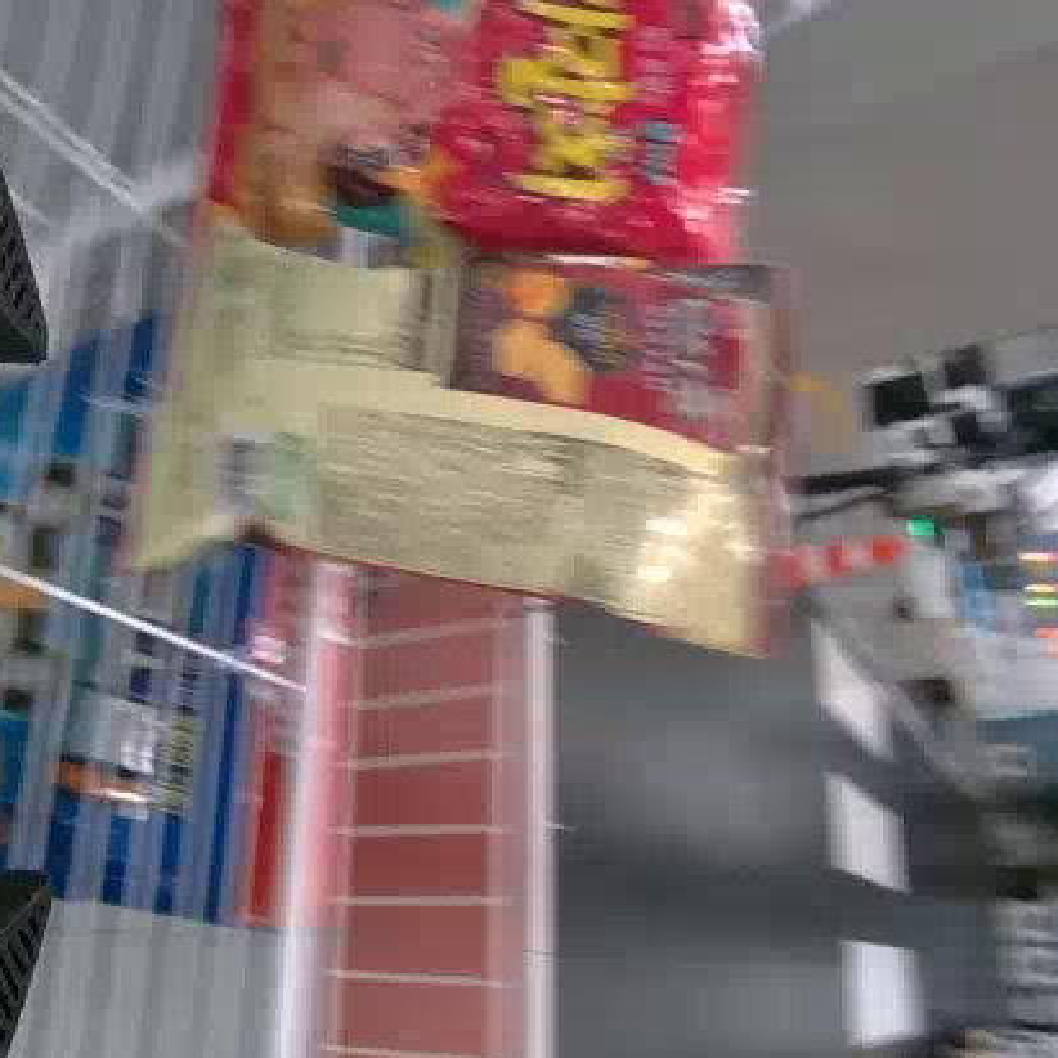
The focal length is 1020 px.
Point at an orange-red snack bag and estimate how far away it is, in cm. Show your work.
Pixel: (590, 129)
Endpoints: (442, 111), (745, 134)
Size in pixels = sqrt((745 - 442)^2 + (134 - 111)^2) = 304 px
Physical size ≈ 13.2 cm
Depth = focal length * physical size / size in pixels = 1020 * 13.2 / 304 = 44.3 cm
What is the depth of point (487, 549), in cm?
35.6
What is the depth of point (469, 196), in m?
0.405
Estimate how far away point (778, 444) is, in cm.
38.9
